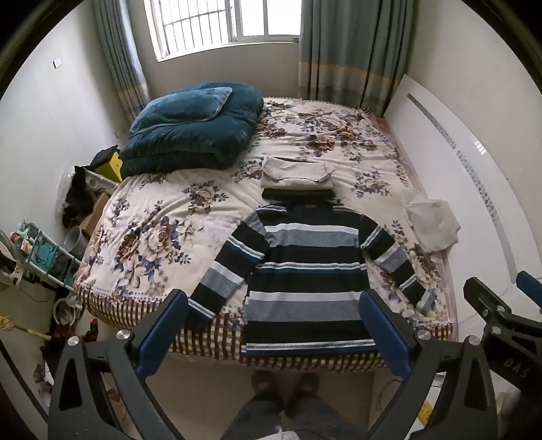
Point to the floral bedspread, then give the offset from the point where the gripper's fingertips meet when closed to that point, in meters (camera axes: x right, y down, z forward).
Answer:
(162, 229), offset (-0.510, -0.025, 0.711)

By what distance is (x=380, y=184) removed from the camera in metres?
1.005

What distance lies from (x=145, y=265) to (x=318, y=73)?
1.903 metres

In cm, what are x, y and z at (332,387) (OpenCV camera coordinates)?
(34.6, 95.3, 92.6)

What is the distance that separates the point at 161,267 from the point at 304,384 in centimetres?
93.7

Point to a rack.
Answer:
(44, 250)

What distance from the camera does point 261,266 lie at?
77.4 cm

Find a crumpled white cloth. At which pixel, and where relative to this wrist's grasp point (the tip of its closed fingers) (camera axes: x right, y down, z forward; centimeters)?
[431,223], offset (80.3, -5.7, 70.5)

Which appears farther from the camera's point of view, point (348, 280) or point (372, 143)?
point (372, 143)

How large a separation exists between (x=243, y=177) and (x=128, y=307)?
814 millimetres

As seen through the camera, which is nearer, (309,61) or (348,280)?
(348,280)

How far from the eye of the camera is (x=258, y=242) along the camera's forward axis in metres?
0.821

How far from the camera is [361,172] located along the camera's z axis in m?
1.058

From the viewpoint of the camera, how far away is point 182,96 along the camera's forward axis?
1.065 meters

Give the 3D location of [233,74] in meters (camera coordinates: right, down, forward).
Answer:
(-0.395, -1.448, 1.536)

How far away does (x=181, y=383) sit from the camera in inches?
36.21

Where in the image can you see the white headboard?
[474, 162]

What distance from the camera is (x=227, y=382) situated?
3.086 feet

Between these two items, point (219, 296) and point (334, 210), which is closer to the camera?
point (219, 296)

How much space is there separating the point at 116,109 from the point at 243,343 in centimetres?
242.3

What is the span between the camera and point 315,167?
98.0cm
